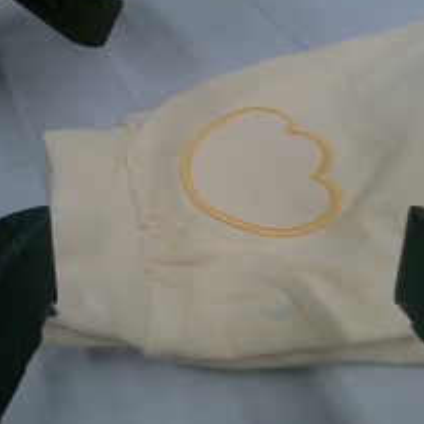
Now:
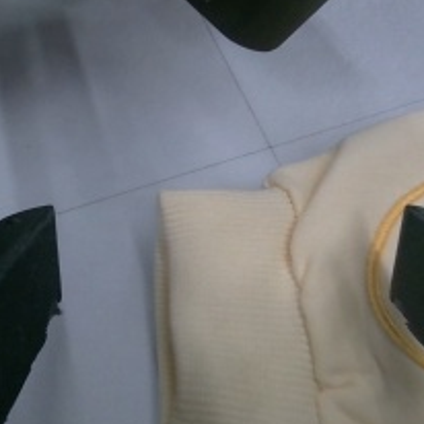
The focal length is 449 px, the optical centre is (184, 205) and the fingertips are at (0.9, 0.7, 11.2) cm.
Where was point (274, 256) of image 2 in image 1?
[116, 161]
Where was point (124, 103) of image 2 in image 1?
[37, 100]
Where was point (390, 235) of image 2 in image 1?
[197, 148]
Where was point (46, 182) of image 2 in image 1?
out of view
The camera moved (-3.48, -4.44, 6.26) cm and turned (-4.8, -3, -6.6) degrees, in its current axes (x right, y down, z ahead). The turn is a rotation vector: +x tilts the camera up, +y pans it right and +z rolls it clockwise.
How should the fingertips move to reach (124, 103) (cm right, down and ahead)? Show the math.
Same point in image 1: (37, 100)
Lens distortion: small
With the camera's turn undone = (37, 100) rotated by (4.8, 3, 6.6) degrees = (75, 46)
Shift in y = 46 − 103 = -57 px
Pixels from centre = 46 − 205 = -159 px
Depth = (focal length × move down − pixels from centre × move ahead) / shift = (449 × (-4.44) − (-159) × 6.26) / (-57) = (-1993.56 − (-995.34)) / (-57) = -998.22 / (-57) = 17.5 cm
Right of the camera = (x − centre x) × depth / focal length = (124 − 184) × 17.5 / 449 = -2.3 cm
Down from the camera = (y − centre y) × depth / focal length = (103 − 205) × 17.5 / 449 = -4.0 cm
Offset = (right, down, depth) − fingertips = (-2.3, -4.0, 17.5) − (0.9, 0.7, 11.2) = (-3.2, -4.7, 6.3) cm
Between the fingers? no
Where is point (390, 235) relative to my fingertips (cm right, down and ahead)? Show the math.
Same point in image 1: (197, 148)
Lens distortion: small
With the camera's turn undone = (197, 148) rotated by (4.8, 3, 6.6) degrees = (230, 112)
Shift in x = 230 − 390 = -160 px
Pixels from centre = 230 − 184 = 46 px
Depth = (focal length × move right − pixels from centre × move ahead) / shift = (449 × (-3.48) − 46 × 6.26) / (-160) = (-1562.52 − 287.96) / (-160) = -1850.48 / (-160) = 11.6 cm
Right of the camera = (x − centre x) × depth / focal length = (390 − 184) × 11.6 / 449 = 5.3 cm
Down from the camera = (y − centre y) × depth / focal length = (235 − 205) × 11.6 / 449 = 0.8 cm
Offset = (right, down, depth) − fingertips = (5.3, 0.8, 11.6) − (0.9, 0.7, 11.2) = (4.4, 0.1, 0.4) cm
Between the fingers? maybe
